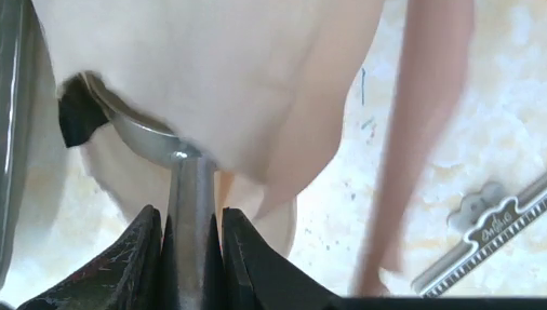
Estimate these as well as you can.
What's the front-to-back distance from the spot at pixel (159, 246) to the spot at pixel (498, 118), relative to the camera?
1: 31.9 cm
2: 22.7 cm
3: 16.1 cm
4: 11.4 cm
2
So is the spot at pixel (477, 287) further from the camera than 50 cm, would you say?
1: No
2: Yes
1
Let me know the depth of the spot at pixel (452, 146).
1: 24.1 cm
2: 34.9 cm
2
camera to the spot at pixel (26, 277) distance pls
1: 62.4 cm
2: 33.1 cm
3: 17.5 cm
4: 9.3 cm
2
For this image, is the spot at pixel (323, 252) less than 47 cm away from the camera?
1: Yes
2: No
1
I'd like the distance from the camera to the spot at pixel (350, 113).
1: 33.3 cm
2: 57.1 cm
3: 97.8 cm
1
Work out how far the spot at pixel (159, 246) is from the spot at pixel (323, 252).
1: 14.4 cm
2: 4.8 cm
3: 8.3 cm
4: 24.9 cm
4
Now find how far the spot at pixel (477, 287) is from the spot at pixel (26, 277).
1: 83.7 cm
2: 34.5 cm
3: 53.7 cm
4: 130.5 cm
2
